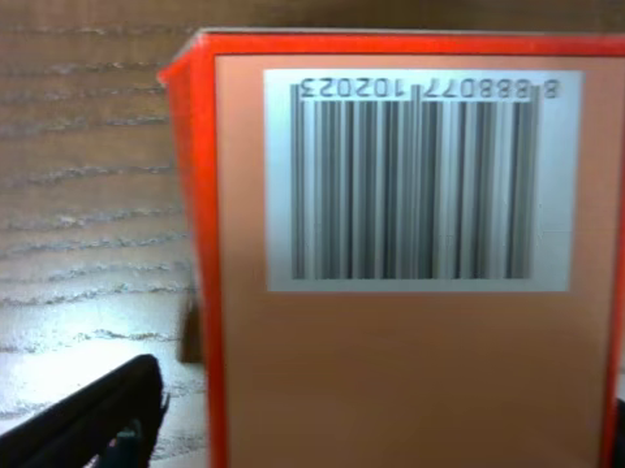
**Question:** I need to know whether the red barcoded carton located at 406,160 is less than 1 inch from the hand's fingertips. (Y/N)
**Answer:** N

